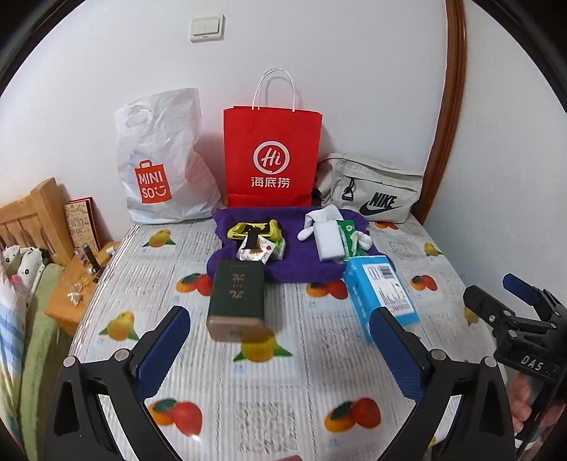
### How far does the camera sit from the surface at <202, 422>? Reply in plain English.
That's 20.4 centimeters.

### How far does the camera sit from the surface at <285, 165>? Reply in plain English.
That's 50.3 centimeters.

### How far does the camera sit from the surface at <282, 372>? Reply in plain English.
That's 27.8 centimeters.

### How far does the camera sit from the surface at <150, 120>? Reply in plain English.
That's 32.5 centimeters.

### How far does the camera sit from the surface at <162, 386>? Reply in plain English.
That's 23.1 centimeters.

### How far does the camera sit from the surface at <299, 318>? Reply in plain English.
That's 35.3 centimeters.

